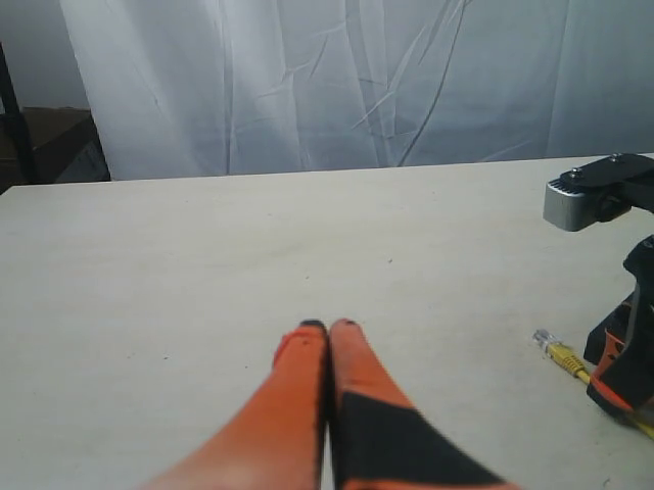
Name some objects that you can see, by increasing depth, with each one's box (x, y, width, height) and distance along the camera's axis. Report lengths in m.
1. yellow cable: [533, 330, 121, 110]; 0.377 m
2. white plastic sheet: [60, 0, 594, 180]; 0.777 m
3. cardboard box: [0, 108, 109, 85]; 0.880 m

